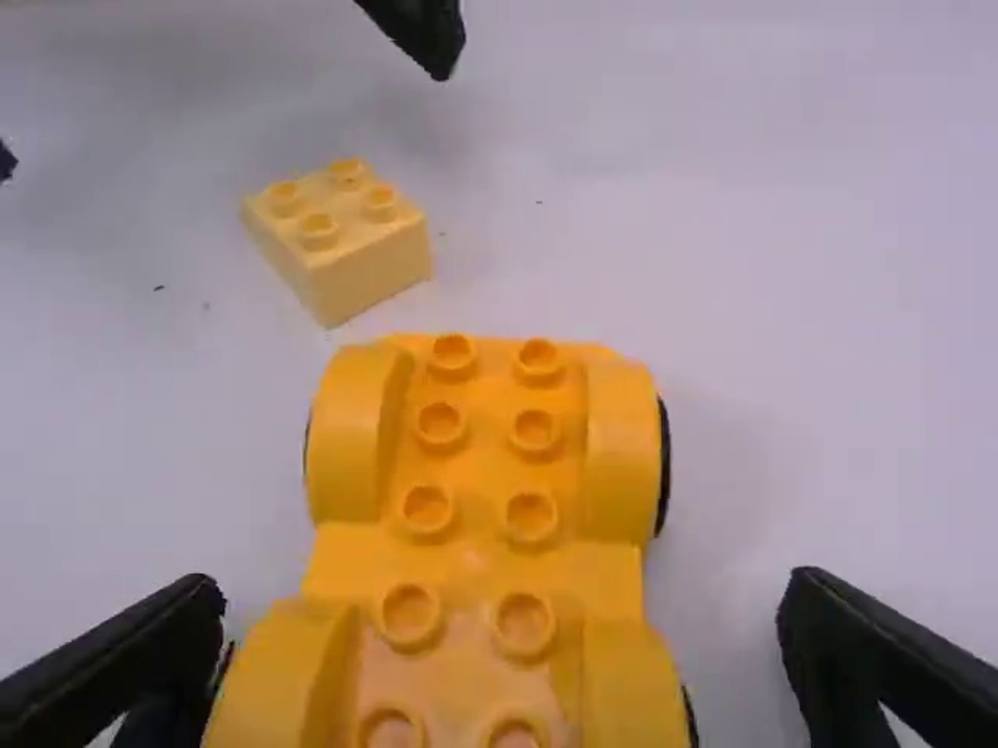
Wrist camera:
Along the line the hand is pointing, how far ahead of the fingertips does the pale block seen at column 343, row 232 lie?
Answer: ~0.074 m
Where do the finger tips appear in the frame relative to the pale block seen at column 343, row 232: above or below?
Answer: below
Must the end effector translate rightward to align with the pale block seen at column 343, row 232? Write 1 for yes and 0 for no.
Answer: 0
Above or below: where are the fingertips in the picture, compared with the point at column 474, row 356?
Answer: below
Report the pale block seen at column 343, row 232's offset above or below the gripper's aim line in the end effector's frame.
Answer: up by 0.042 m
